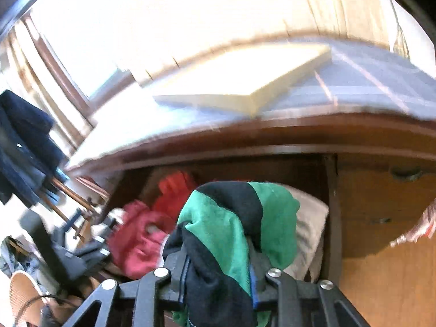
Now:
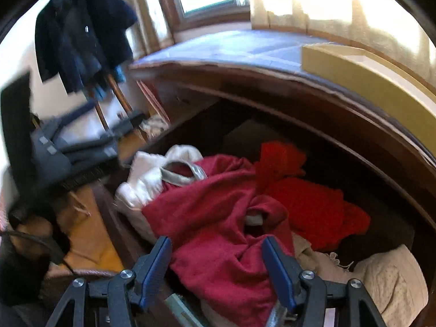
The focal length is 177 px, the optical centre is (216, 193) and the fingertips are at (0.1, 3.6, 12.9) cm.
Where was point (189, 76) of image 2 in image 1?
[102, 164]
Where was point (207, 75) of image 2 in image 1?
[110, 160]
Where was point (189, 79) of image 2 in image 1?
[103, 166]
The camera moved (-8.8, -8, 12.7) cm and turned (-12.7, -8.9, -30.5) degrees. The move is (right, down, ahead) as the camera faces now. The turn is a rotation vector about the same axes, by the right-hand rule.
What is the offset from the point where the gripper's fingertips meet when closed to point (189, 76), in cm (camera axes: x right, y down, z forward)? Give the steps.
In image 1: (102, 164)
Lens distortion: too large to triangulate
Estimated depth ~ 23.0 cm
Right of the camera ~ -4.2 cm
Down from the camera ~ -18.2 cm
Offset = (right, down, depth) - fingertips = (-4.2, -18.2, 23.0) - (0.1, 3.6, 12.9) = (-4.3, -21.8, 10.1) cm
Between the fingers? no
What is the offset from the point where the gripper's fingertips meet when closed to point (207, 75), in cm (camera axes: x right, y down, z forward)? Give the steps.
In image 1: (110, 160)
Lens distortion: too large to triangulate
Estimated depth ~ 19.9 cm
Right of the camera ~ -1.2 cm
Down from the camera ~ -15.8 cm
Offset = (right, down, depth) - fingertips = (-1.2, -15.8, 19.9) - (0.1, 3.6, 12.9) = (-1.3, -19.4, 7.0) cm
Between the fingers? no
